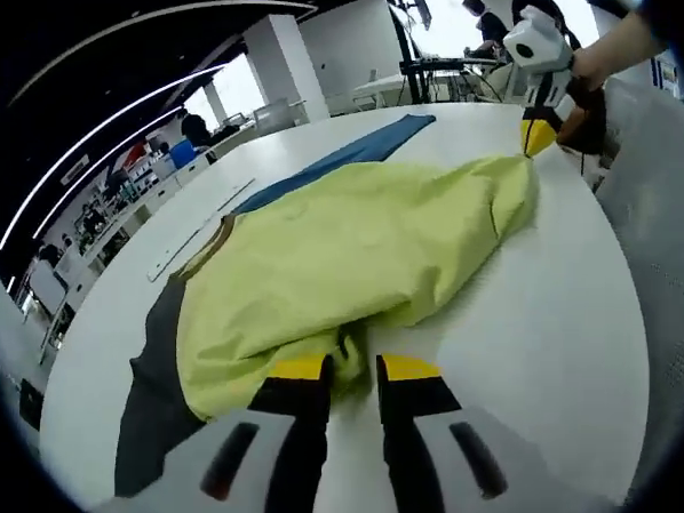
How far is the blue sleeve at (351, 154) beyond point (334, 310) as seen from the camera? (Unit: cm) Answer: Approx. 23.4 centimeters
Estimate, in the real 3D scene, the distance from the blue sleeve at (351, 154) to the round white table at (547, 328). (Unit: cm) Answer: Approx. 35.9 centimeters
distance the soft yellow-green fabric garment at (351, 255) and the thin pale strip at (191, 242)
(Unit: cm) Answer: Approx. 31.3 centimeters
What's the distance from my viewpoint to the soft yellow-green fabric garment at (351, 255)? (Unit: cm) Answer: Approx. 17.9 centimeters
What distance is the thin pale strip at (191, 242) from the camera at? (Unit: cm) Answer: Approx. 35.0 centimeters
